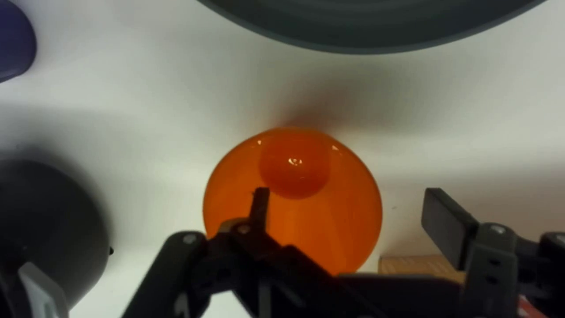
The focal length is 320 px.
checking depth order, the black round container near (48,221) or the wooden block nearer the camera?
The black round container.
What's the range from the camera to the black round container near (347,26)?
Around 150 millimetres.
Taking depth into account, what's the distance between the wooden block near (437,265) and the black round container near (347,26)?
Around 164 millimetres.
